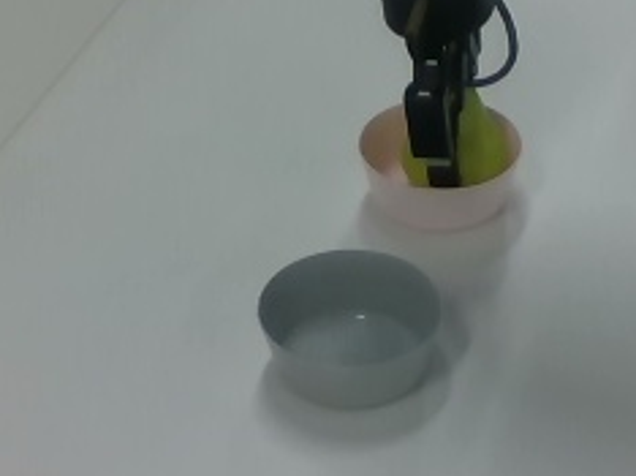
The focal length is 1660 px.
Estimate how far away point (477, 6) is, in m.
1.067
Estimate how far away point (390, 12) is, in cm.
108.2
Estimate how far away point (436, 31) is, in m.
1.070
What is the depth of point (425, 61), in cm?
108.7
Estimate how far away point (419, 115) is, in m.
1.080
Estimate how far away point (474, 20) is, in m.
1.072
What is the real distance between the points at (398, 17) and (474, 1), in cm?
5.0
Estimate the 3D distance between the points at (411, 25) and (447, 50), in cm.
3.2
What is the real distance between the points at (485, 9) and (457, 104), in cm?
7.0
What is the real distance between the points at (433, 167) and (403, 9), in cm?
12.2
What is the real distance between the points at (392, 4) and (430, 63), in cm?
4.9
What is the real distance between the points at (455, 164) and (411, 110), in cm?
7.6
